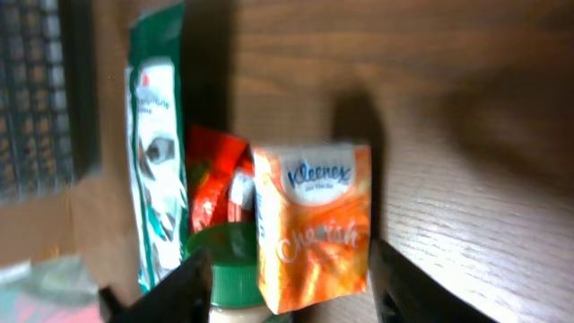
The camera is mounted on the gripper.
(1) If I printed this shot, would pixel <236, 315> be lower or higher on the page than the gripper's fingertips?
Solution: Lower.
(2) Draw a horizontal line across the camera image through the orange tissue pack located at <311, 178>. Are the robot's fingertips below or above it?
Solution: Below.
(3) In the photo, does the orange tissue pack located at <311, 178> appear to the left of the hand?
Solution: No.
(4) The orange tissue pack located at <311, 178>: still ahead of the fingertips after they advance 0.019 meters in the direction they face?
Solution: Yes.
